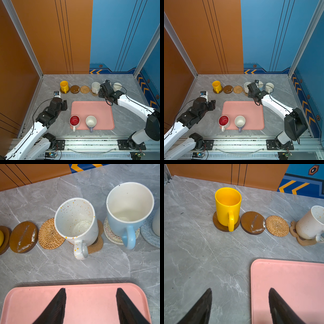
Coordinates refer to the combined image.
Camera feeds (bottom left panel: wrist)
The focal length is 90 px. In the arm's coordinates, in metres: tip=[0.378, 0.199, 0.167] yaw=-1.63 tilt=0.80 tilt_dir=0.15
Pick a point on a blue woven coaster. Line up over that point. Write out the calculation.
Blue woven coaster: at (151, 238)
Going straight down, the gripper lands at: (103, 280)
Gap right in the picture ~ 0.133 m
Gap up in the picture ~ 0.097 m
Picture right, in the arm's axes = (cos(yaw), sin(yaw)) = (cos(-1.63), sin(-1.63)) = (-0.059, -0.998)
Picture up, in the arm's axes = (-sin(yaw), cos(yaw)) = (0.998, -0.059)
Move = gap right * picture right + gap up * picture up = 0.133 * (-0.059, -0.998) + 0.097 * (0.998, -0.059) = (0.089, -0.138) m
Target = tip + move = (0.378, 0.199) + (0.089, -0.138) = (0.467, 0.061) m
Length of the move = sqrt(0.089**2 + (-0.138)**2) = 0.164 m
Lined up before moving (within 0.02 m)? 0.164 >= 0.02, so no
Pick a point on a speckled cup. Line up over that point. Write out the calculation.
Speckled cup: at (77, 222)
Going straight down, the gripper lands at: (103, 280)
Gap right in the picture ~ -0.071 m
Gap up in the picture ~ 0.155 m
Picture right, in the arm's axes = (cos(yaw), sin(yaw)) = (cos(-1.63), sin(-1.63)) = (-0.059, -0.998)
Picture up, in the arm's axes = (-sin(yaw), cos(yaw)) = (0.998, -0.059)
Move = gap right * picture right + gap up * picture up = -0.071 * (-0.059, -0.998) + 0.155 * (0.998, -0.059) = (0.159, 0.062) m
Target = tip + move = (0.378, 0.199) + (0.159, 0.062) = (0.537, 0.261) m
Length of the move = sqrt(0.159**2 + 0.062**2) = 0.171 m
Lined up before moving (within 0.02 m)? 0.171 >= 0.02, so no
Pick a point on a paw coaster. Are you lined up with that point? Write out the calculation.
Paw coaster: at (95, 247)
Going straight down, the gripper lands at: (103, 280)
Gap right in the picture ~ -0.018 m
Gap up in the picture ~ 0.084 m
Picture right, in the arm's axes = (cos(yaw), sin(yaw)) = (cos(-1.63), sin(-1.63)) = (-0.059, -0.998)
Picture up, in the arm's axes = (-sin(yaw), cos(yaw)) = (0.998, -0.059)
Move = gap right * picture right + gap up * picture up = -0.018 * (-0.059, -0.998) + 0.084 * (0.998, -0.059) = (0.085, 0.013) m
Target = tip + move = (0.378, 0.199) + (0.085, 0.013) = (0.463, 0.212) m
Length of the move = sqrt(0.085**2 + 0.013**2) = 0.086 m
Lined up (within 0.02 m)? 0.086 >= 0.02, so no
